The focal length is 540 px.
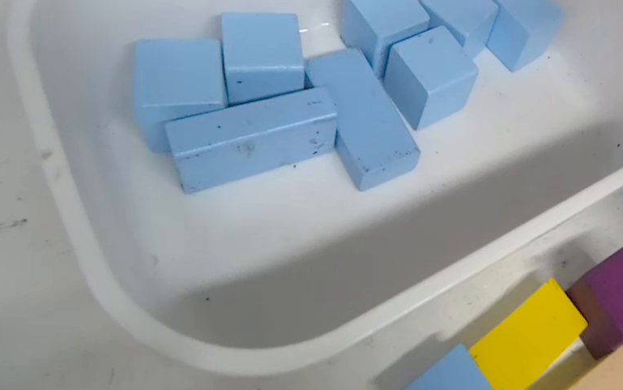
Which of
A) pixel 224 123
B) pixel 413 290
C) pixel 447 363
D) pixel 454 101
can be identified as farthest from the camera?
pixel 454 101

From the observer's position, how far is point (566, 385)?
0.210 m

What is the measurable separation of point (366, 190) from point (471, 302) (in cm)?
6.5

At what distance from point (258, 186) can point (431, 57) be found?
0.091m

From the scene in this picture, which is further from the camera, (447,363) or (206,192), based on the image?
(206,192)

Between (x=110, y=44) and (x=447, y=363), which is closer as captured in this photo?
(x=447, y=363)

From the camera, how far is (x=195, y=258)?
0.232 metres

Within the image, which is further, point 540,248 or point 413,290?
point 540,248

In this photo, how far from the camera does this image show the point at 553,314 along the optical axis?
0.690ft

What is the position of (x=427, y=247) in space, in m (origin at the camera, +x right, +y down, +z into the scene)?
(0.050, 0.022, 0.236)

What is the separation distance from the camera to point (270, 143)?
23.3 centimetres

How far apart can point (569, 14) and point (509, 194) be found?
0.349 feet

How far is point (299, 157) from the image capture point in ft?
0.815

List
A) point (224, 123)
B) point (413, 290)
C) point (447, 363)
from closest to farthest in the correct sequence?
point (413, 290) → point (447, 363) → point (224, 123)

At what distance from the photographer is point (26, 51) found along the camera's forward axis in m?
0.193

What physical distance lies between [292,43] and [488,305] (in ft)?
0.438

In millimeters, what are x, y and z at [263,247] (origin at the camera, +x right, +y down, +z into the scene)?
(-16, 19, 235)

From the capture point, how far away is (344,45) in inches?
11.01

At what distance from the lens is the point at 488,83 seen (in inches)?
10.94

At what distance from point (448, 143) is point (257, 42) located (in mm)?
95

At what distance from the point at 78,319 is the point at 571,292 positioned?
183 mm

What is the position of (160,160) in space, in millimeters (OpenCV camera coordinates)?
(-56, -14, 250)

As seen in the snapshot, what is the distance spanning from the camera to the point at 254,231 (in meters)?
0.238
